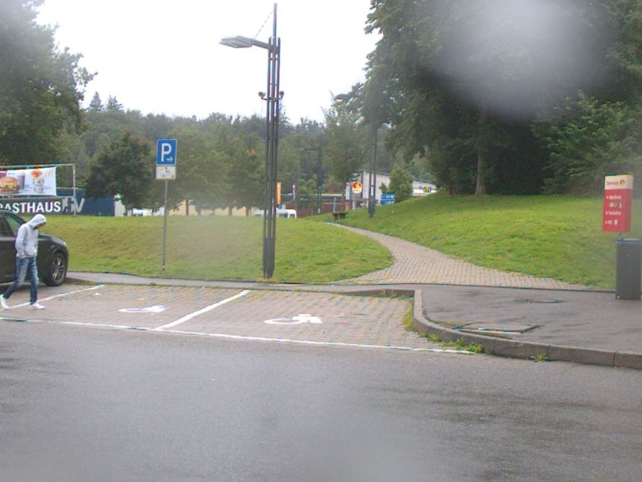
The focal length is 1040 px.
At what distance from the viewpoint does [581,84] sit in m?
43.9

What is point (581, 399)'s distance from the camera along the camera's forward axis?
340 inches

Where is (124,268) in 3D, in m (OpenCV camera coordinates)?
(-5.01, 0.65, 26.67)

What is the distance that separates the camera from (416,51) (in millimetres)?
42528

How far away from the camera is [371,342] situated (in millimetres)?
13008

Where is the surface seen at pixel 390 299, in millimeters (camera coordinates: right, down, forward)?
(1244, 997, 18583)

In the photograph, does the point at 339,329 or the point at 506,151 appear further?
the point at 506,151

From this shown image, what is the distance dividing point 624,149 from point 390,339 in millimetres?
29131

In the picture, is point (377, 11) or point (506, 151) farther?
point (506, 151)

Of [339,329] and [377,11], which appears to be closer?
[339,329]

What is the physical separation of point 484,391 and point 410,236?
1028 inches

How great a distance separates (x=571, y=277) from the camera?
21.0 meters

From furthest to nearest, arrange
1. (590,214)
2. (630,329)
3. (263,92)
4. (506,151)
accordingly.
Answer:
(506,151)
(590,214)
(263,92)
(630,329)

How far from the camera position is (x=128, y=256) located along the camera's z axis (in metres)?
28.8

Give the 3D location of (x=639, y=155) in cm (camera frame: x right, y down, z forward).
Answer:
(1194, -303, 3835)

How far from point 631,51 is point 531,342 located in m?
32.6

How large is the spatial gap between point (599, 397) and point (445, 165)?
45.2 metres

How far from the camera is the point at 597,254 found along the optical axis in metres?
27.5

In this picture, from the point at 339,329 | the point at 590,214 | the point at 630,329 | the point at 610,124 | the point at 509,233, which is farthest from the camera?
the point at 610,124

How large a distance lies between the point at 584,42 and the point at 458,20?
286 inches

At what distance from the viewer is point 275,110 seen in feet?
76.7

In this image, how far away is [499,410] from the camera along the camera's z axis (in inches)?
318

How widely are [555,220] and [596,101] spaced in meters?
11.0
